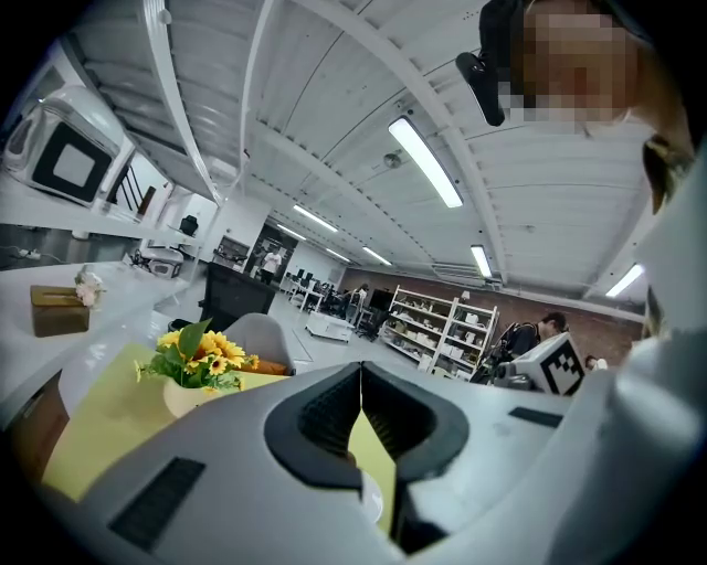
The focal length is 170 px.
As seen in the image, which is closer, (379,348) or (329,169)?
(329,169)

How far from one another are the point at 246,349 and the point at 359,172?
2.644m

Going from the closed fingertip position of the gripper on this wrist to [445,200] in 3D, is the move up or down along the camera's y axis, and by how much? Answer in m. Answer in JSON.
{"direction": "up", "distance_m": 0.982}

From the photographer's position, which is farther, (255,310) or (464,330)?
(464,330)

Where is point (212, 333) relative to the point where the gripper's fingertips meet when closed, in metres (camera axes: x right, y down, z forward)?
(-0.301, 0.055, 0.161)

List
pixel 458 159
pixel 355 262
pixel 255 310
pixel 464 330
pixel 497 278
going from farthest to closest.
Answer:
pixel 355 262 > pixel 464 330 > pixel 497 278 > pixel 458 159 > pixel 255 310

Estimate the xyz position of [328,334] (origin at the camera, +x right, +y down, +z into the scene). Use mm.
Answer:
(-585, 1153, 3428)

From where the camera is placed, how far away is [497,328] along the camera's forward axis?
3.034 m

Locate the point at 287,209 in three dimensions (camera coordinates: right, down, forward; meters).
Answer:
(-1.939, -2.045, 4.330)

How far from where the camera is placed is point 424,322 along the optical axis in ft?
13.881

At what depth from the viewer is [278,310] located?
3.988 meters

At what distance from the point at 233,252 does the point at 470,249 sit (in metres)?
5.893

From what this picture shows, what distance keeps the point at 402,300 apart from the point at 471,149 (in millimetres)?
4174

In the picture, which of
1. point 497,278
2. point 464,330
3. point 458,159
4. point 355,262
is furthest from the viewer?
point 355,262

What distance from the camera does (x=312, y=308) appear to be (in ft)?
16.064

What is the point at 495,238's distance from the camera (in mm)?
2079

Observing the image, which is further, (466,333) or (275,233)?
(275,233)

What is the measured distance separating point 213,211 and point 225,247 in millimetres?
1114

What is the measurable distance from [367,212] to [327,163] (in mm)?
1135

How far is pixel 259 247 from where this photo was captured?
14.170 ft

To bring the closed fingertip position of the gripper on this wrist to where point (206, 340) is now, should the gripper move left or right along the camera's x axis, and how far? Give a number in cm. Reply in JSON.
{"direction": "left", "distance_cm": 28.7}

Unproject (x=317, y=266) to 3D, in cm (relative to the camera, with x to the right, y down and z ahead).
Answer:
(-112.9, -42.4, 480.3)

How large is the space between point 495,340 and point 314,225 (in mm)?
5401

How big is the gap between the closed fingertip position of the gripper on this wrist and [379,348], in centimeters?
441.3

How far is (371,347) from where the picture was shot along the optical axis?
13.167 feet

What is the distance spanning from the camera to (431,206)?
96.19 inches

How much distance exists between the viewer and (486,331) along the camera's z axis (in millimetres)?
3022
